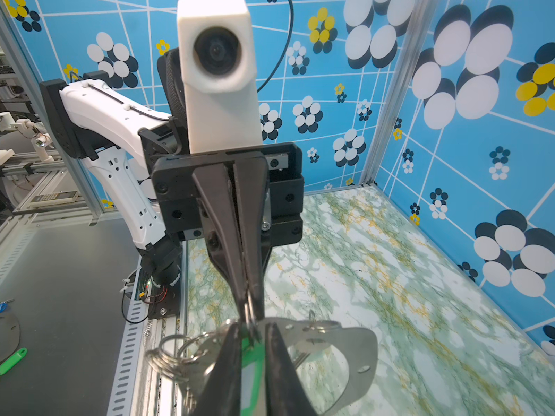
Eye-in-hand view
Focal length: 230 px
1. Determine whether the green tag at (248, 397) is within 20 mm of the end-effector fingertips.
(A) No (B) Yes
(A) No
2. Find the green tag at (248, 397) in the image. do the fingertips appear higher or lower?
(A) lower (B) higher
(B) higher
